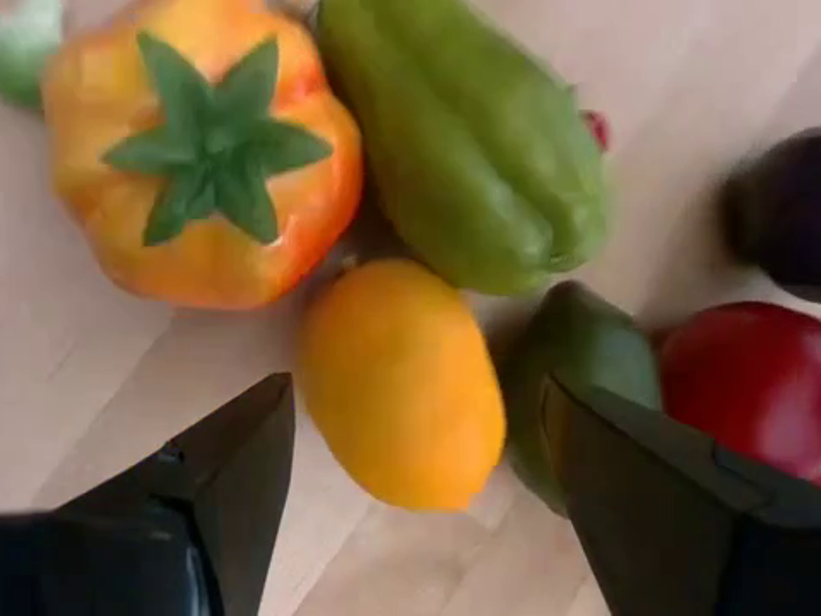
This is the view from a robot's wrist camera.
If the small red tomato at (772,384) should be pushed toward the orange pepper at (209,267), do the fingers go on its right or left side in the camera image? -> right
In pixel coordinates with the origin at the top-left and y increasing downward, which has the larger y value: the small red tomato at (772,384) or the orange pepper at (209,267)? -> the small red tomato
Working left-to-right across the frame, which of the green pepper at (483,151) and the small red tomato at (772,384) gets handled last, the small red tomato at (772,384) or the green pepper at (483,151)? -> the small red tomato
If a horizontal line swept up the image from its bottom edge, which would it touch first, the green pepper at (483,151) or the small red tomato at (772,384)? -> the small red tomato
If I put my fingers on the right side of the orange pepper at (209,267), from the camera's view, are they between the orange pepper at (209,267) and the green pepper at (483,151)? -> yes
